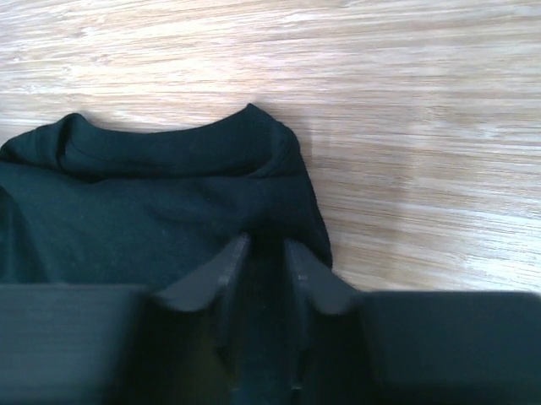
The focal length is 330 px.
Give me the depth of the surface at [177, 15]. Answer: 0.174 m
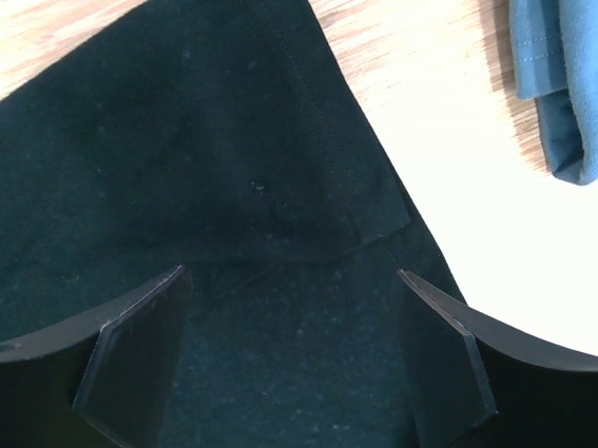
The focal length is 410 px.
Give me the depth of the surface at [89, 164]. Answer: 0.178 m
